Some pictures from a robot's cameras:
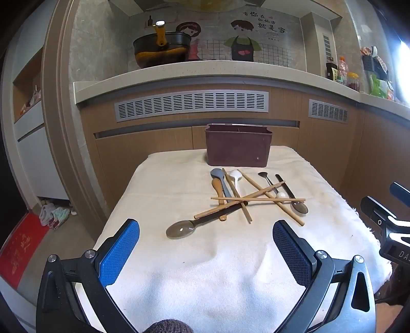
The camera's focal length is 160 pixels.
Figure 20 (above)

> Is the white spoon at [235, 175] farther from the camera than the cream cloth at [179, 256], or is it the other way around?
I'd go with the white spoon.
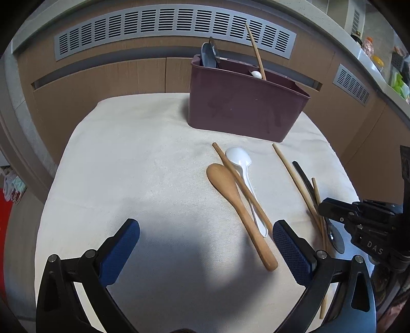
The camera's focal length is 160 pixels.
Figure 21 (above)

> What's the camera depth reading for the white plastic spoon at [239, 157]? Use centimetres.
It's 20.7 centimetres away.
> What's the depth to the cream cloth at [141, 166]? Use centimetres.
It's 19.0 centimetres away.
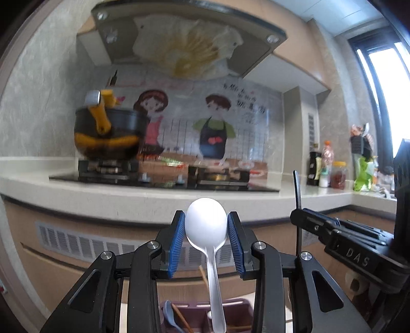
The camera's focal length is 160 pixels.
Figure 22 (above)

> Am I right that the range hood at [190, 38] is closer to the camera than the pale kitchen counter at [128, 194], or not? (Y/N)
N
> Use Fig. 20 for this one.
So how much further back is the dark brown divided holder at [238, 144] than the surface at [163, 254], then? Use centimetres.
The gap is 20.8 centimetres.
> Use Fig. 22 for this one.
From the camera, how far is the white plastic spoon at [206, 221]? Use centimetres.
The white plastic spoon at [206, 221] sits about 12.0 centimetres away.
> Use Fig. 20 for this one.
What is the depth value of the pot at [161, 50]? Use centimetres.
The camera is 53.4 centimetres from the pot at [161, 50].
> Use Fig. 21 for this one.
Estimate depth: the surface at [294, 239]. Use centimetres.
It's roughly 7.9 centimetres from the lens.
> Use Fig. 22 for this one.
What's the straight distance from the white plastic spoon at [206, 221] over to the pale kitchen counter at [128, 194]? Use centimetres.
About 19.5 centimetres apart.
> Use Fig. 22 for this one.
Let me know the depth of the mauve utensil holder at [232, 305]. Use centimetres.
Roughly 24.1 centimetres.
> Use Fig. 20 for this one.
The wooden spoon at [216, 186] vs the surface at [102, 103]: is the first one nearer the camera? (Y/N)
Y
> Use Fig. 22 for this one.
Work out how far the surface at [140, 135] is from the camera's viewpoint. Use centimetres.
Its depth is about 50.0 centimetres.
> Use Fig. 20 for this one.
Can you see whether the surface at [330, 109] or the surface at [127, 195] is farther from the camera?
That's the surface at [330, 109].
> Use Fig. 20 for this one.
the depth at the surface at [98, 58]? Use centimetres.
Somewhere near 52.5 centimetres.
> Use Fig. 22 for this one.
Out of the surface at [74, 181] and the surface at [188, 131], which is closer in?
The surface at [74, 181] is nearer.
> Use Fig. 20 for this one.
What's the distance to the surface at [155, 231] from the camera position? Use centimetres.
Looks like 25.0 centimetres.
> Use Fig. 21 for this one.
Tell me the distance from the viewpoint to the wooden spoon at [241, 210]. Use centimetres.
The camera is 17.0 centimetres from the wooden spoon at [241, 210].
